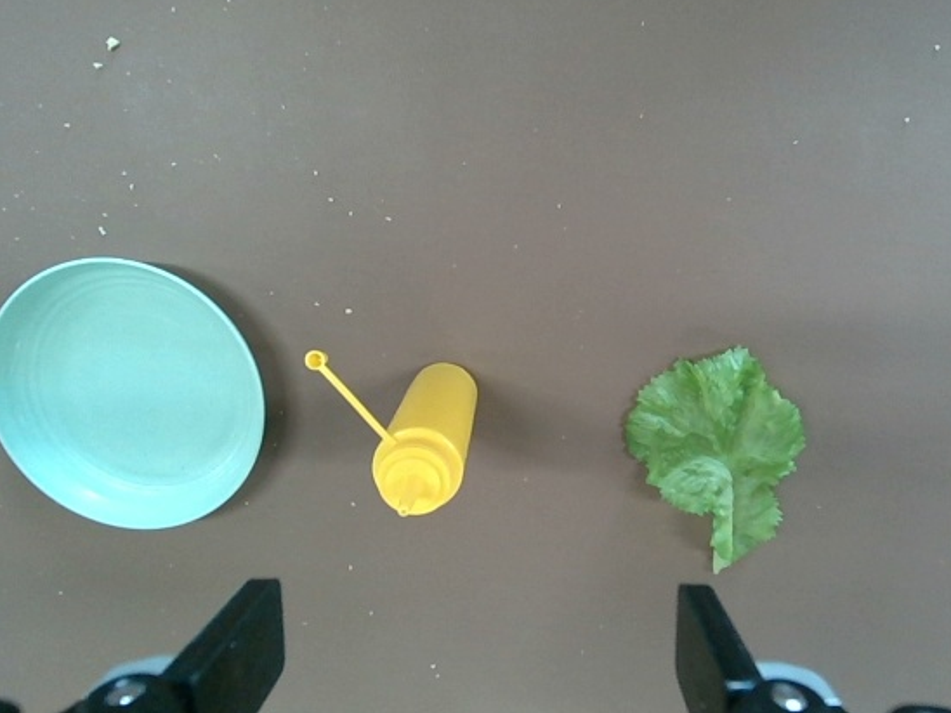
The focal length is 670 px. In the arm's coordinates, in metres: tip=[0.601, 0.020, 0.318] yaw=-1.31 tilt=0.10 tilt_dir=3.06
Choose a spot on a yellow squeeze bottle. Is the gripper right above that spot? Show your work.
Yellow squeeze bottle: at (427, 439)
Going straight down, the gripper lands at: (524, 346)
Gap right in the picture ≈ -0.046 m
Gap up in the picture ≈ -0.022 m
Picture right, in the arm's axes = (cos(yaw), sin(yaw)) = (cos(-1.31), sin(-1.31)) = (0.258, -0.966)
Picture up, in the arm's axes = (-sin(yaw), cos(yaw)) = (0.966, 0.258)
Move = gap right × picture right + gap up × picture up = -0.046 × (0.258, -0.966) + (-0.022) × (0.966, 0.258) = (-0.033, 0.039) m
New position = tip + move = (0.601, 0.020) + (-0.033, 0.039) = (0.568, 0.059) m
Distance to move = √((-0.033)² + 0.039²) = 0.051 m
Lined up (within 0.02 m)? 0.051 ≥ 0.02, so no
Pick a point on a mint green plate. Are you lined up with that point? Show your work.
Mint green plate: at (124, 391)
Going straight down, the gripper lands at: (524, 346)
Gap right in the picture ≈ -0.294 m
Gap up in the picture ≈ -0.031 m
Picture right, in the arm's axes = (cos(yaw), sin(yaw)) = (cos(-1.31), sin(-1.31)) = (0.258, -0.966)
Picture up, in the arm's axes = (-sin(yaw), cos(yaw)) = (0.966, 0.258)
Move = gap right × picture right + gap up × picture up = -0.294 × (0.258, -0.966) + (-0.031) × (0.966, 0.258) = (-0.106, 0.276) m
New position = tip + move = (0.601, 0.020) + (-0.106, 0.276) = (0.495, 0.296) m
Distance to move = √((-0.106)² + 0.276²) = 0.296 m
Lined up (within 0.02 m)? 0.296 ≥ 0.02, so no
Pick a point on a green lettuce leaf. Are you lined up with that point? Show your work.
Green lettuce leaf: at (717, 439)
Going straight down, the gripper lands at: (524, 346)
Gap right in the picture ≈ 0.137 m
Gap up in the picture ≈ -0.067 m
Picture right, in the arm's axes = (cos(yaw), sin(yaw)) = (cos(-1.31), sin(-1.31)) = (0.258, -0.966)
Picture up, in the arm's axes = (-sin(yaw), cos(yaw)) = (0.966, 0.258)
Move = gap right × picture right + gap up × picture up = 0.137 × (0.258, -0.966) + (-0.067) × (0.966, 0.258) = (-0.029, -0.150) m
New position = tip + move = (0.601, 0.020) + (-0.029, -0.150) = (0.572, -0.130) m
Distance to move = √((-0.029)² + (-0.150)²) = 0.153 m
Lined up (within 0.02 m)? 0.153 ≥ 0.02, so no
